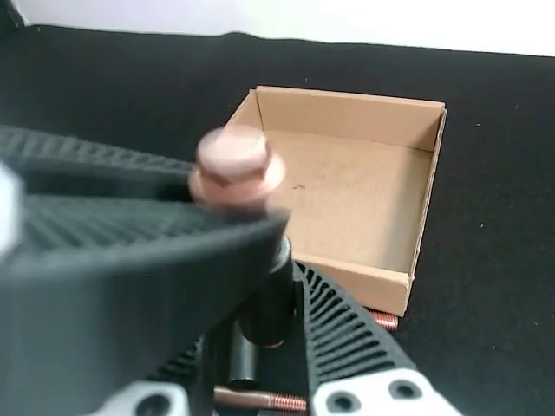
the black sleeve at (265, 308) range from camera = 11.5cm
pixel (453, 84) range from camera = 37.8cm
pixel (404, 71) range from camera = 40.4cm
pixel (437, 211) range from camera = 28.7cm
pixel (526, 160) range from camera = 30.4cm
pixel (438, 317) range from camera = 23.5cm
